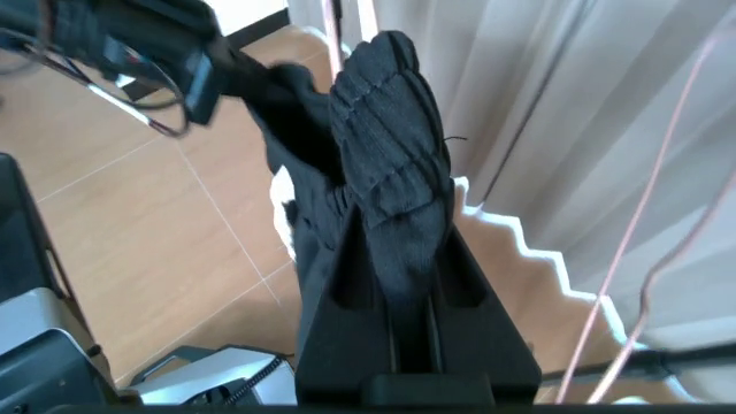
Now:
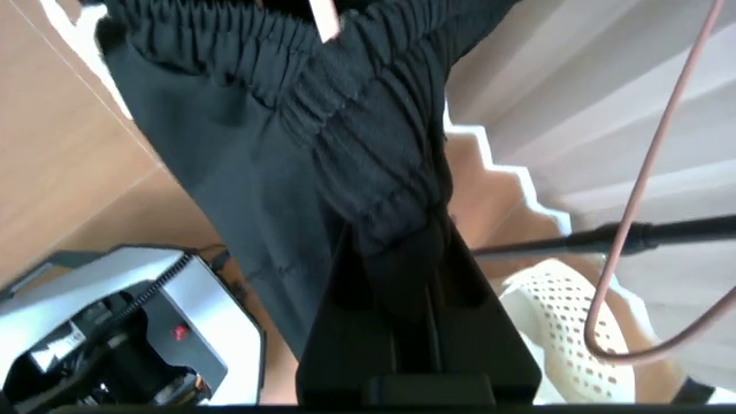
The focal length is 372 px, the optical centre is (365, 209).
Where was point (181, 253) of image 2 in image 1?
[273, 357]
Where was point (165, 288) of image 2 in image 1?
[256, 387]
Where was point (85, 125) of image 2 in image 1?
[215, 246]
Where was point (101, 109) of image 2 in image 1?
[228, 233]
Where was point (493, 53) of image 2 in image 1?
[555, 189]
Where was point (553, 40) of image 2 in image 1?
[608, 179]
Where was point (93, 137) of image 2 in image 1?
[219, 255]
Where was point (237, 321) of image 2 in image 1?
out of view
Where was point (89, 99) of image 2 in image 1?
[221, 225]
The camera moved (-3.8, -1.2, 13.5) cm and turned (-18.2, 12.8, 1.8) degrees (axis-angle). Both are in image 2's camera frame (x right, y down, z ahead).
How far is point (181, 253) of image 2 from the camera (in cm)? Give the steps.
Match in image 1: (273, 357)
Lens distortion: small
Corrected for the turn = (273, 357) rotated by (18.2, -12.8, -1.8) degrees = (191, 242)
Parallax in y = 242 - 253 = -11 px
Pixels from centre = 242 - 209 = 33 px
Depth = (focal length × move down - pixels from centre × move ahead) / parallax = (372 × (-1.2) - 33 × 13.5) / (-11) = (-446.4 - 445.5) / (-11) = -891.9 / (-11) = 81.1 cm
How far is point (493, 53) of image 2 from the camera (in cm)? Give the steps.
Match in image 1: (555, 189)
Lens distortion: small
Corrected for the turn = (555, 189) rotated by (18.2, -12.8, -1.8) degrees = (466, 66)
Parallax in x = 466 - 493 = -27 px
Pixels from centre = 466 - 365 = 101 px
Depth = (focal length × move right - pixels from centre × move ahead) / parallax = (372 × (-3.8) - 101 × 13.5) / (-27) = (-1413.6 - 1363.5) / (-27) = -2777.1 / (-27) = 102.9 cm
